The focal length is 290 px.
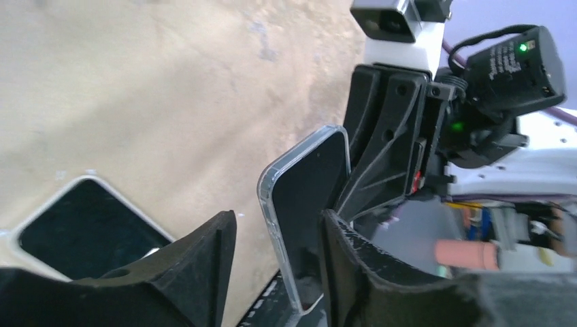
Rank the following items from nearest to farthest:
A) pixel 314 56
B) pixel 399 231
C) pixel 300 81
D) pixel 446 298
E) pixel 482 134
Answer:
pixel 446 298, pixel 482 134, pixel 300 81, pixel 314 56, pixel 399 231

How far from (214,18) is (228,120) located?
0.420 feet

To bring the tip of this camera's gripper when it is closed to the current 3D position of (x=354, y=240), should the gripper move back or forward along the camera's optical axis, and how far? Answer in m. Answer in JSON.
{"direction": "back", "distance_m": 0.048}

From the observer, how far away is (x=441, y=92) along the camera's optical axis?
0.202 metres

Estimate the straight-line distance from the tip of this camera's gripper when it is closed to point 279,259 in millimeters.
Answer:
55

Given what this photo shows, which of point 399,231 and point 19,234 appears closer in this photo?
point 19,234

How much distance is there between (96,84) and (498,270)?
82.4 centimetres

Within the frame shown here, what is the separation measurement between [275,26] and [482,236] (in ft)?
3.164

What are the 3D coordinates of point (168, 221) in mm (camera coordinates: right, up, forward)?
(-127, -57, 298)

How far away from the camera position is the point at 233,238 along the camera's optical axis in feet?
0.449

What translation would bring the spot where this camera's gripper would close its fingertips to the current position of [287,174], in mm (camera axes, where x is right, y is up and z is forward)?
(5, 21, 14)

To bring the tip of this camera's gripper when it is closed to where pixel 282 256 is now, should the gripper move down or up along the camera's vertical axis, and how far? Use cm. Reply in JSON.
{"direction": "down", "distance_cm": 3.3}

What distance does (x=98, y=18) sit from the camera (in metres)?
0.270

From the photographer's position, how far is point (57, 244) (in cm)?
22.5

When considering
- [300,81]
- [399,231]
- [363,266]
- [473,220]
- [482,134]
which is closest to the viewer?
[363,266]

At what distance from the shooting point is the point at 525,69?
21.3 centimetres

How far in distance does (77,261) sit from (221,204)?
146 millimetres

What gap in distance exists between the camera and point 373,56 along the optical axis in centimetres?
23.3

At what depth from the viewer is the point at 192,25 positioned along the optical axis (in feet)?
1.108

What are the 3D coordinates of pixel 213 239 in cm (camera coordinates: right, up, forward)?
(-2.8, -2.6, 10.4)

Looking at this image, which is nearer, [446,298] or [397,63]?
[446,298]

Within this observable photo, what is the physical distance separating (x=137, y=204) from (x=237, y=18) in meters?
0.264

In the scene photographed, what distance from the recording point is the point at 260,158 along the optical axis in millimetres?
391

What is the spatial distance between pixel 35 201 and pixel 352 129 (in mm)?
255

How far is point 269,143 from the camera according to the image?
0.406 meters

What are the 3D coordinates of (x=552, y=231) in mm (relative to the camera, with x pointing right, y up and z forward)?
(1054, -264, 1176)

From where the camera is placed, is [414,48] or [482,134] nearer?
[414,48]
